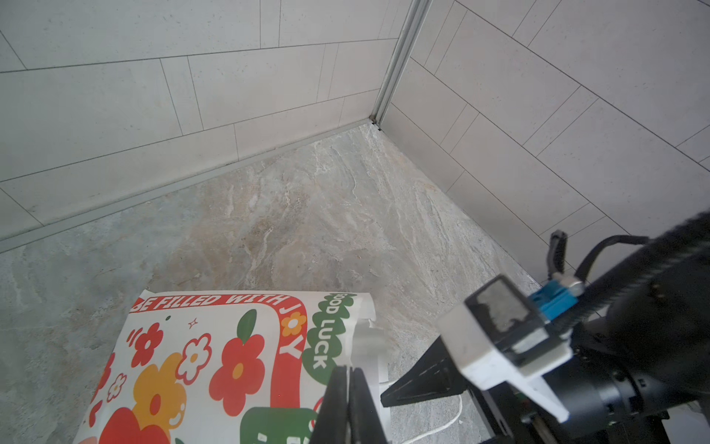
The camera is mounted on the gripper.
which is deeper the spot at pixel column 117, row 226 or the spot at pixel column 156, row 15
Comparing the spot at pixel column 156, row 15 and the spot at pixel column 117, row 226, the more distant object is the spot at pixel column 117, row 226.

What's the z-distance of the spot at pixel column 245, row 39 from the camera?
The spot at pixel column 245, row 39 has a depth from the camera of 40.7 centimeters.

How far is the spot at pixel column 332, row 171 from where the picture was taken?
Seen from the camera, the spot at pixel column 332, row 171 lies at a depth of 60.6 centimeters.

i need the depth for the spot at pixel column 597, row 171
Along the camera's viewing axis, the spot at pixel column 597, row 171 is 49.8 centimeters out.

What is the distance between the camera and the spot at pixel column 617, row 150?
Relative to the camera, the spot at pixel column 617, row 150 sits at a depth of 46.7 centimeters.

